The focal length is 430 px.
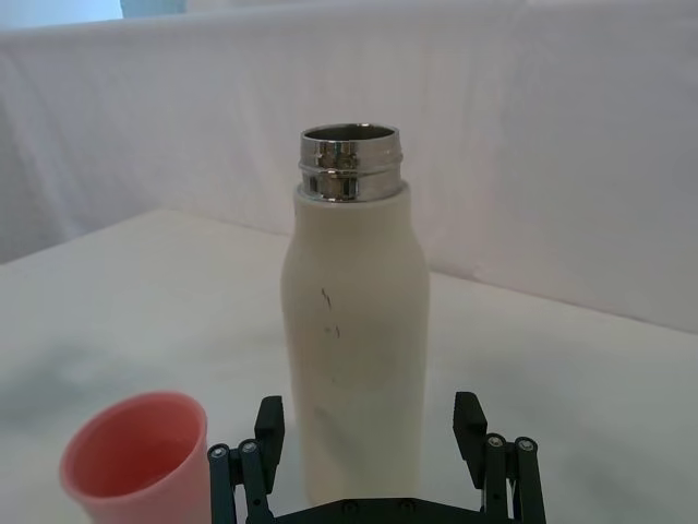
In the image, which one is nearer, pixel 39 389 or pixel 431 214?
pixel 39 389

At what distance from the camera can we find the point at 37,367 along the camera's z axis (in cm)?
41.1

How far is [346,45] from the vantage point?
47.3 cm

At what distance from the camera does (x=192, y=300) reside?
0.510 m

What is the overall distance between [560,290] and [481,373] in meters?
0.157

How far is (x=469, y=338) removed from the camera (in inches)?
16.59

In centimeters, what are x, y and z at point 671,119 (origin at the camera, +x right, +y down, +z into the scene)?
(26.6, -12.5, 35.5)

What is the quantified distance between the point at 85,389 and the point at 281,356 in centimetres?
17.5

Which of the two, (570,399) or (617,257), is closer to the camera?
(570,399)

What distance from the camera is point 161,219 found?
76.8 cm

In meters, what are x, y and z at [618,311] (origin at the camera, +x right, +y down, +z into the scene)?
(0.275, 0.044, 0.439)

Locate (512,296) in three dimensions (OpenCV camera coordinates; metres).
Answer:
(0.182, 0.031, 0.488)

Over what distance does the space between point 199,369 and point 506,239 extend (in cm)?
34.4

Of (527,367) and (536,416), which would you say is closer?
(536,416)

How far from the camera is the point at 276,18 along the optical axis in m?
0.505

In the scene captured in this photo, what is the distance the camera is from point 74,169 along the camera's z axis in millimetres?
870

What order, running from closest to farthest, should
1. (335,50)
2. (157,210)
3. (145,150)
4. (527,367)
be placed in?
(527,367) → (335,50) → (145,150) → (157,210)

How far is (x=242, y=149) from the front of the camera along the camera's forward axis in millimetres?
616

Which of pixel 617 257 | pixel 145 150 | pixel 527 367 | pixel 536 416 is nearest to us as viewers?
pixel 536 416

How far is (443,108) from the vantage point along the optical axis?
44.7 centimetres

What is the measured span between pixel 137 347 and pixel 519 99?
448mm

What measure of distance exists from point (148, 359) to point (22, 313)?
21.5 cm

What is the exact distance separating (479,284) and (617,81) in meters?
0.245
